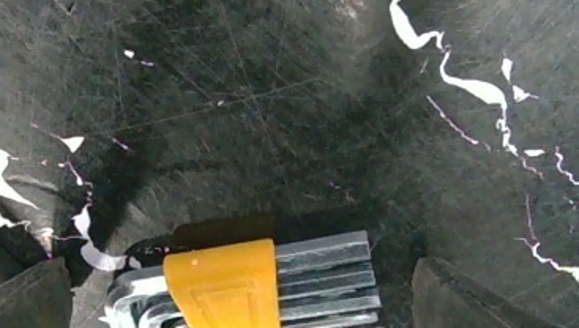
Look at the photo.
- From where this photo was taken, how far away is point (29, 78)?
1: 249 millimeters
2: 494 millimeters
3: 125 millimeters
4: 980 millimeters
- 3
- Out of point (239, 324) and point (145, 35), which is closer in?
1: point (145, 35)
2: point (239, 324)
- 1
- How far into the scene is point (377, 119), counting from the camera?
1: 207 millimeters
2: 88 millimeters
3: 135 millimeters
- 3
